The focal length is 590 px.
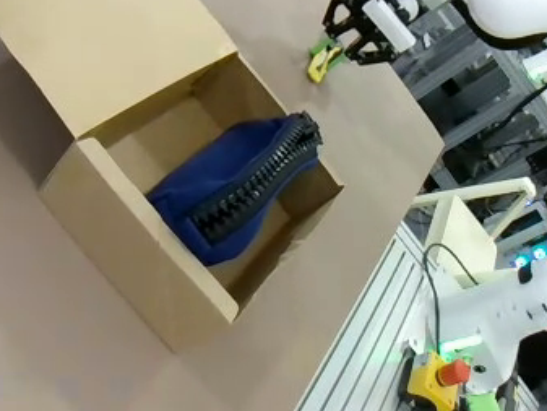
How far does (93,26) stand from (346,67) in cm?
51.4

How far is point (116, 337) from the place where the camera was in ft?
1.511

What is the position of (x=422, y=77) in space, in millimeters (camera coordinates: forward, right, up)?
(2583, 673, 590)

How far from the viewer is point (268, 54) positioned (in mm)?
781

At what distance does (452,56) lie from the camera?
97.44 inches

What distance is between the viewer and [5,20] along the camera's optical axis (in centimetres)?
41.7

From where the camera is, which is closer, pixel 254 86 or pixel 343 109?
pixel 254 86

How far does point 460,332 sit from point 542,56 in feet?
6.317

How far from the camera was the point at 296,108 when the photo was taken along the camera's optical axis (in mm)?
768

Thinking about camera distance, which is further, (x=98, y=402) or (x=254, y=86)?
(x=254, y=86)

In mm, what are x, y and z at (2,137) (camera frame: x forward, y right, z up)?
(466, -231, 61)

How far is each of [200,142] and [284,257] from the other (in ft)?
0.588

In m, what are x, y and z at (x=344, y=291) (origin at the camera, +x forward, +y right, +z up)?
(0.675, 0.083, -0.099)

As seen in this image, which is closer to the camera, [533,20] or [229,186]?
[229,186]

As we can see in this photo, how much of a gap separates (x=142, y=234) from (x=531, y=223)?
2.531 m

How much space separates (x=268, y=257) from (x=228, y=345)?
0.303 ft

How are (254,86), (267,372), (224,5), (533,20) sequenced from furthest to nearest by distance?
1. (224,5)
2. (533,20)
3. (254,86)
4. (267,372)

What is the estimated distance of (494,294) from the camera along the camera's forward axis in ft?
2.968

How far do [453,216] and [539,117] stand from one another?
1.245 m

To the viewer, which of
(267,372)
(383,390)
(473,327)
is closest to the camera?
(267,372)

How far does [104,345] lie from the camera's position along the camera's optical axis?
0.451 m

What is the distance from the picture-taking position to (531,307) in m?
0.851

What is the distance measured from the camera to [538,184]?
2.486 m
